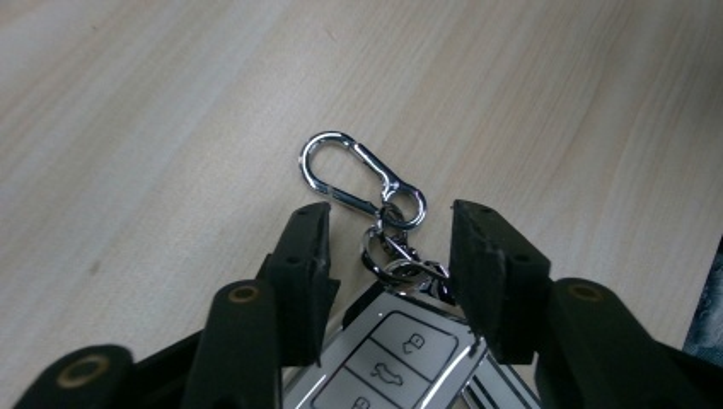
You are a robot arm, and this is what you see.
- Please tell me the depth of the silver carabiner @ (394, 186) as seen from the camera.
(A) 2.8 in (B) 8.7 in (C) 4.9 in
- (C)
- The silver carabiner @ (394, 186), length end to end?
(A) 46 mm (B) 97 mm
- (A)
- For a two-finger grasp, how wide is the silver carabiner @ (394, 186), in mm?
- 19 mm
